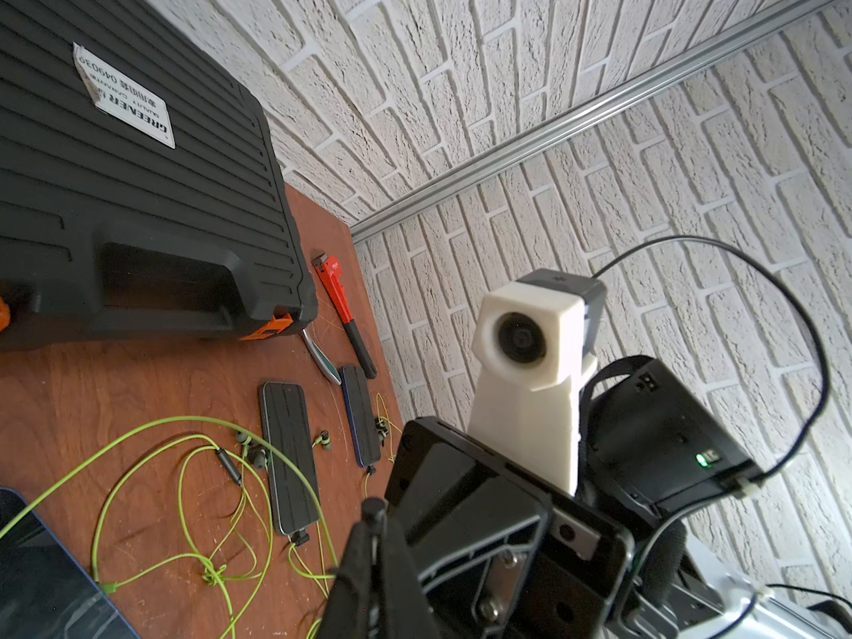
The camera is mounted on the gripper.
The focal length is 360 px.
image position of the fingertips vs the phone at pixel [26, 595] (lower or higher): higher
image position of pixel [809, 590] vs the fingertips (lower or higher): lower
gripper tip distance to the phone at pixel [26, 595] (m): 0.210
